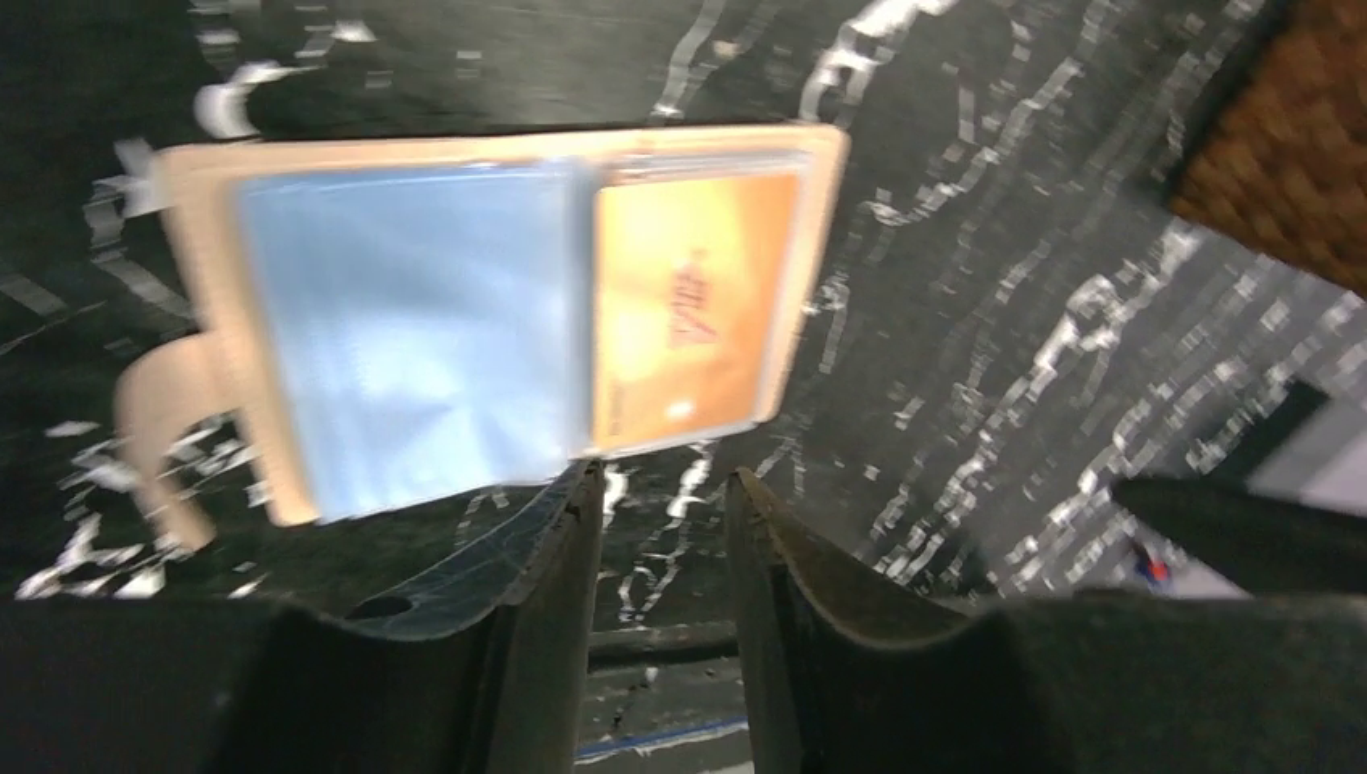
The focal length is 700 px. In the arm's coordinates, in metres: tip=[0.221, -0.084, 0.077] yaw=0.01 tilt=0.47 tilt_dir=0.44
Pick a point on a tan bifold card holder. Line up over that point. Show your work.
Tan bifold card holder: at (495, 307)
Spot straight below the gripper: (576, 340)
Error right in the image ~ -0.019 m
Error up in the image ~ 0.014 m
Image right, in the arm's axes = (cos(yaw), sin(yaw)) = (cos(0.01), sin(0.01)) = (1.000, 0.010)
Image up, in the arm's axes = (-sin(yaw), cos(yaw)) = (-0.010, 1.000)
Move = error right * image right + error up * image up = -0.019 * (1.000, 0.010) + 0.014 * (-0.010, 1.000) = (-0.019, 0.014) m
New position = tip + move = (0.221, -0.084) + (-0.019, 0.014) = (0.202, -0.070) m
Length of the move = sqrt((-0.019)**2 + 0.014**2) = 0.024 m
Lined up already (within 0.02 m)? 0.024 >= 0.02, so no
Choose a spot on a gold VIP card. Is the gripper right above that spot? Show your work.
Gold VIP card: at (695, 233)
Spot straight below the gripper: (576, 340)
Error right in the image ~ 0.034 m
Error up in the image ~ 0.026 m
Image right, in the arm's axes = (cos(yaw), sin(yaw)) = (cos(0.01), sin(0.01)) = (1.000, 0.010)
Image up, in the arm's axes = (-sin(yaw), cos(yaw)) = (-0.010, 1.000)
Move = error right * image right + error up * image up = 0.034 * (1.000, 0.010) + 0.026 * (-0.010, 1.000) = (0.034, 0.026) m
New position = tip + move = (0.221, -0.084) + (0.034, 0.026) = (0.255, -0.058) m
Length of the move = sqrt(0.034**2 + 0.026**2) = 0.043 m
Lined up (within 0.02 m)? 0.043 >= 0.02, so no
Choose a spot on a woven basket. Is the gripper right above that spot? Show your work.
Woven basket: at (1274, 176)
Spot straight below the gripper: (576, 340)
Error right in the image ~ 0.262 m
Error up in the image ~ 0.011 m
Image right, in the arm's axes = (cos(yaw), sin(yaw)) = (cos(0.01), sin(0.01)) = (1.000, 0.010)
Image up, in the arm's axes = (-sin(yaw), cos(yaw)) = (-0.010, 1.000)
Move = error right * image right + error up * image up = 0.262 * (1.000, 0.010) + 0.011 * (-0.010, 1.000) = (0.262, 0.014) m
New position = tip + move = (0.221, -0.084) + (0.262, 0.014) = (0.483, -0.070) m
Length of the move = sqrt(0.262**2 + 0.014**2) = 0.262 m
Lined up (within 0.02 m)? 0.262 >= 0.02, so no
